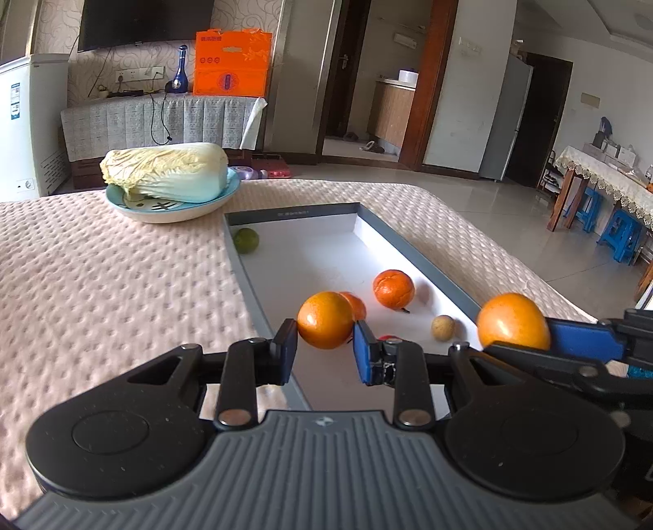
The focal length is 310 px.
Find the cabbage. Give the pixel, then the depth in cm. Not visible? Then just say 'can't see it'.
<167, 171>, 35.4cm
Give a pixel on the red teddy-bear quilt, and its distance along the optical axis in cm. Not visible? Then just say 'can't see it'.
can't see it
Give me the depth of the small tan fruit. Not visible? Then just say 'can't see it'.
Approx. 24.9cm
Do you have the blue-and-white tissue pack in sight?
No
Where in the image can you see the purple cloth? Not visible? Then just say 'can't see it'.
can't see it
Give a pixel on the pink quilted cloth, and its distance along the optical axis in cm. Not visible? Then just say 'can't see it'.
<102, 285>, 24.4cm
Does the wrinkled tangerine fit in 2cm of space side to side? Not visible? Then just say 'can't see it'.
No
